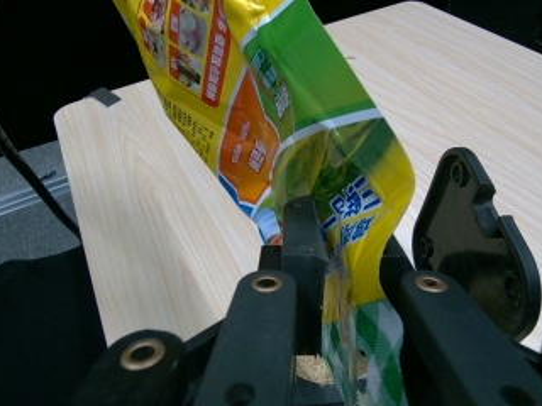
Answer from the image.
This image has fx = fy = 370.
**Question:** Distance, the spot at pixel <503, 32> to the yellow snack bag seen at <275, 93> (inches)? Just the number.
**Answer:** 63.1

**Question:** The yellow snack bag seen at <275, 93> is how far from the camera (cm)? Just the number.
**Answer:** 9.5

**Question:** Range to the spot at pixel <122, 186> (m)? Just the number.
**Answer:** 0.371

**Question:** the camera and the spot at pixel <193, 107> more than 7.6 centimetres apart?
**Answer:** Yes.

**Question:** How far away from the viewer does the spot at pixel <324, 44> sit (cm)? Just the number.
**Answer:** 8.4

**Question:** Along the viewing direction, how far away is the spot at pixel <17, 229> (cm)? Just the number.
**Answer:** 119.3

